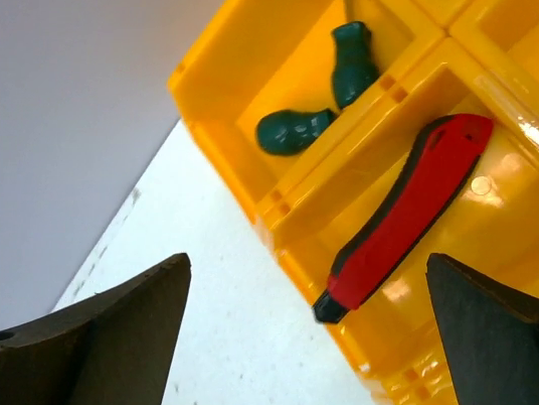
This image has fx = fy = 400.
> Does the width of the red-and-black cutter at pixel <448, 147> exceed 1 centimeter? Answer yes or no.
Yes.
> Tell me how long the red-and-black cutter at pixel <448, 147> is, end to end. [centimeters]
16 centimeters.
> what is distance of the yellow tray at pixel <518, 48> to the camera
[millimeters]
237 millimeters.
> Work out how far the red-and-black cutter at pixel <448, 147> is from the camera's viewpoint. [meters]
0.24 meters.
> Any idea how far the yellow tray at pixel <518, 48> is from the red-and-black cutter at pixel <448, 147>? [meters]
0.07 meters.
